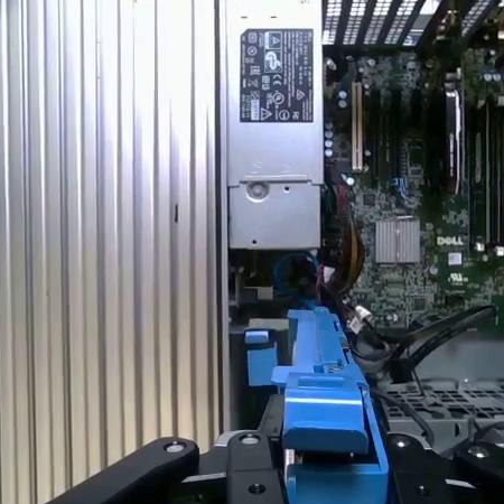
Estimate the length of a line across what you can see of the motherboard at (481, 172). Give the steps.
Physical size ≈ 25.0 cm
Edge pixels: (481, 48), (481, 304)
Apparent size = 304 - 48 = 256 px
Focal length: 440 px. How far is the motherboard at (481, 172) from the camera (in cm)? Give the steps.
Depth = focal length · physical size / apparent size = 440 · 25.0 / 256 = 43.0 cm
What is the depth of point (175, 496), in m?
0.103
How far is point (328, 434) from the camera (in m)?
0.105
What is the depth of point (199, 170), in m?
0.470
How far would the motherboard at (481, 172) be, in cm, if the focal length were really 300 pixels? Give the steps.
Depth = focal length · physical size / apparent size = 300 · 25.0 / 256 = 29.3 cm
